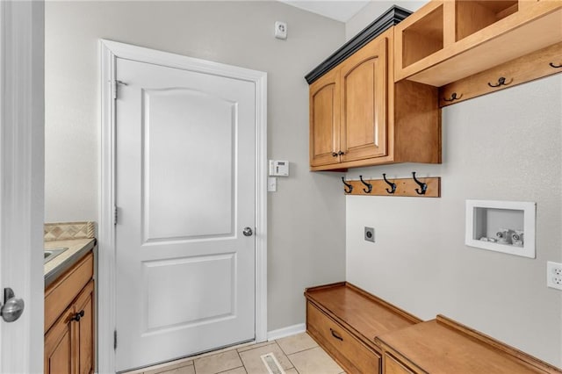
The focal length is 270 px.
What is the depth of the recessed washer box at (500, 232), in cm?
130.0
